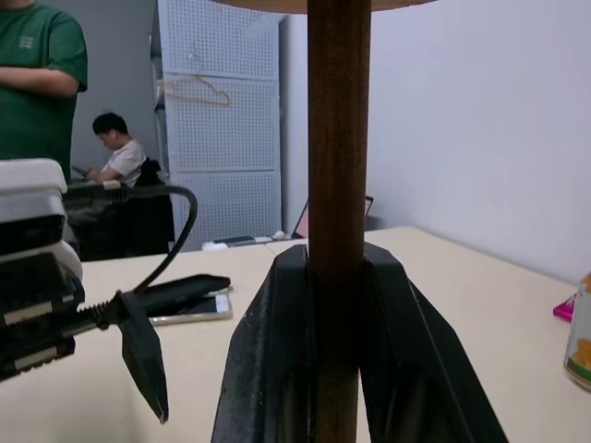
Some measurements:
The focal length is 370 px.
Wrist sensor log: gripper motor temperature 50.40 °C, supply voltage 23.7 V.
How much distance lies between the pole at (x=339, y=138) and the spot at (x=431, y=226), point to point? 81.7 centimeters
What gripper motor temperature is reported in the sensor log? 50.40 °C.
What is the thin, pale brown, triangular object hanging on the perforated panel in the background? A clothes hanger.
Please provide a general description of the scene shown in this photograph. The photograph shows an indoor room with a pale tabletop, above which a dark gripper is positioned around a brown, upright shaft. Robotic equipment with a black cable appears on the left, and a can stands at the right edge. Two people are visible in the background near a pegboard panel.
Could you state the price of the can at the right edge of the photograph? The price of the can cannot be determined from the photograph.
